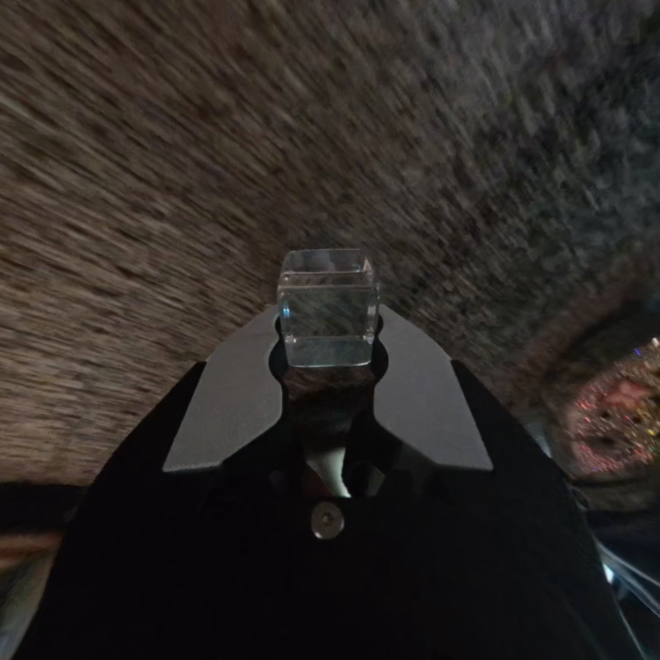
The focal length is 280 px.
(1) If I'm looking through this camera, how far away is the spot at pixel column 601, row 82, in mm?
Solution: 125 millimetres, roughly.
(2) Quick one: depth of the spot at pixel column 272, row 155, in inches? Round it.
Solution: 4 inches from the camera.
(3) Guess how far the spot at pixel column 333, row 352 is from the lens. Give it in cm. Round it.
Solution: Depth: 11 centimetres.
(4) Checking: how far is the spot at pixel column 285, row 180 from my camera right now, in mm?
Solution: The depth is 115 millimetres.
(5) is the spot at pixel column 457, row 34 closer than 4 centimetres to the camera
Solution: nope
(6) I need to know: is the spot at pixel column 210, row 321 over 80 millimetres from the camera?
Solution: yep
